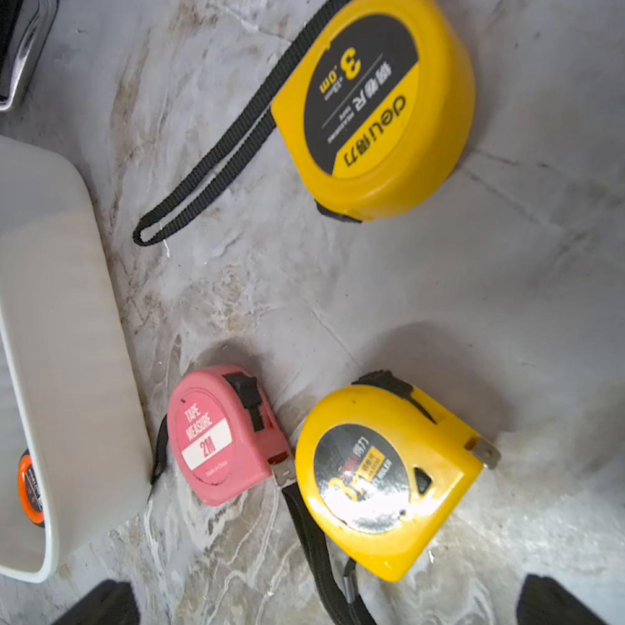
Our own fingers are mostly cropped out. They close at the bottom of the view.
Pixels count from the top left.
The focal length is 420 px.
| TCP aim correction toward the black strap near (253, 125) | left 0.033 metres; up 0.092 metres |
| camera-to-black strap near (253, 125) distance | 0.175 metres |
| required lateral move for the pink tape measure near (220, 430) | left |
